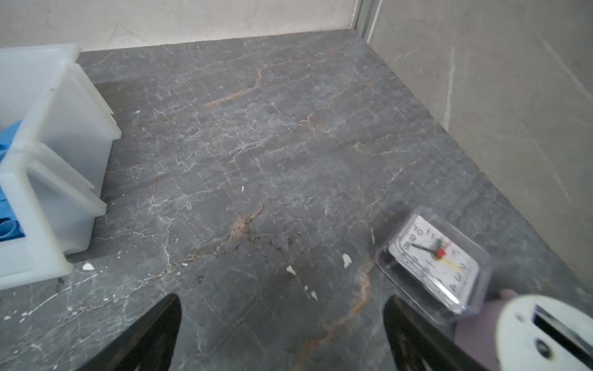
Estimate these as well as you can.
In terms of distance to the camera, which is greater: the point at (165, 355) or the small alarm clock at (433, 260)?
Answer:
That would be the small alarm clock at (433, 260).
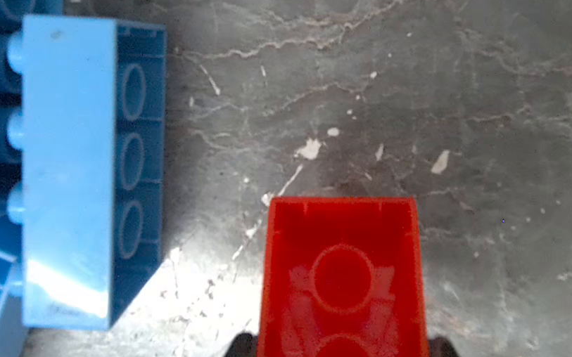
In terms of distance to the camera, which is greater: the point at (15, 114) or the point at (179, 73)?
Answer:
That would be the point at (179, 73).
